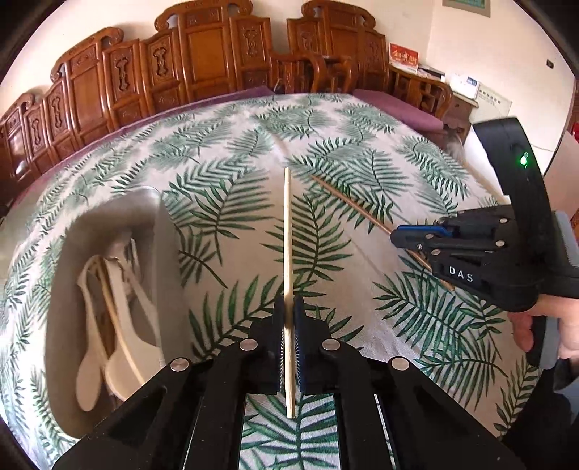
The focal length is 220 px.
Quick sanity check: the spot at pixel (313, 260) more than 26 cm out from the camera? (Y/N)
N.
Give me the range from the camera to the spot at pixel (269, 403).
Approximately 12.2 cm.
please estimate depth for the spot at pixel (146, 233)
Approximately 20.3 cm.
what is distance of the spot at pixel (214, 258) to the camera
Approximately 19.4 cm.
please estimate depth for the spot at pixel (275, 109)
Approximately 44.5 cm.
